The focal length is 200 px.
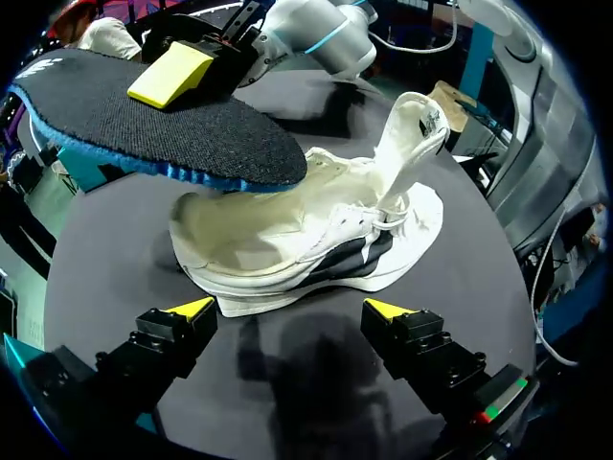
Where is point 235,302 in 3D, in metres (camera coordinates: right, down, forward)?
(-0.061, 0.069, 0.177)

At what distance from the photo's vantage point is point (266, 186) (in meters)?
0.074

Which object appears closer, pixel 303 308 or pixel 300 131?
pixel 303 308

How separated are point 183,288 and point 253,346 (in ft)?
0.335

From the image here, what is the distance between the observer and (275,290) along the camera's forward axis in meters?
0.139

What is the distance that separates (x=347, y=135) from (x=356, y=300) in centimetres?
30.6

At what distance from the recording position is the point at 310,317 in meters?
0.188

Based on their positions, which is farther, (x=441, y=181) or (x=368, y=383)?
(x=441, y=181)

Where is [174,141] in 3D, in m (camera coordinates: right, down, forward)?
(-0.041, -0.029, 0.053)

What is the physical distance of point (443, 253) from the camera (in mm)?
225

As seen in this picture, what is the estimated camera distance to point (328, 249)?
12.7 centimetres

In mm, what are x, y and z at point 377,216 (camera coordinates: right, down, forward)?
(57, -10, 139)

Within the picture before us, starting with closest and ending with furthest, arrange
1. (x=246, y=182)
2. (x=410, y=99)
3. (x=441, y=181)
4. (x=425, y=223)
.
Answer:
(x=246, y=182), (x=410, y=99), (x=425, y=223), (x=441, y=181)

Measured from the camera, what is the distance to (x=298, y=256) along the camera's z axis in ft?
0.415

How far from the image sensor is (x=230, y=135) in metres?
0.074

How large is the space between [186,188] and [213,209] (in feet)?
0.605

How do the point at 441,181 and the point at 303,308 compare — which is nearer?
the point at 303,308

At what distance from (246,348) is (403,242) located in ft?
0.609

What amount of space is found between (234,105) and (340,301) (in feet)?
0.630

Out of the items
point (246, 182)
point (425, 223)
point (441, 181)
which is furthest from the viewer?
point (441, 181)

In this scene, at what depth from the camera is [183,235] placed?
11.3 cm

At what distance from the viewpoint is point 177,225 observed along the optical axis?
0.111 m

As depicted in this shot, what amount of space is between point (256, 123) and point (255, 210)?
0.082 m
